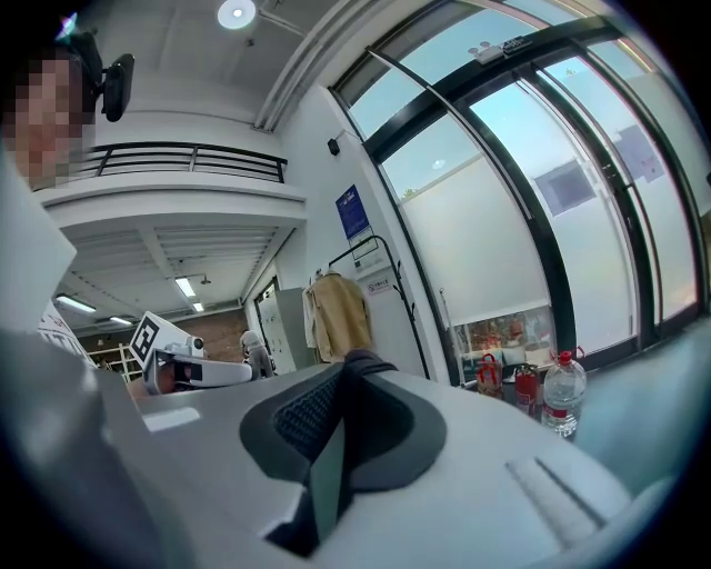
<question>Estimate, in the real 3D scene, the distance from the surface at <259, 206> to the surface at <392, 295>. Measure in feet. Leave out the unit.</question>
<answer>5.9</answer>
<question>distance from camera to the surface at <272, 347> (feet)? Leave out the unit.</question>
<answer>7.9</answer>
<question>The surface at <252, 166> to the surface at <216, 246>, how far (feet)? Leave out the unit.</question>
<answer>4.7</answer>
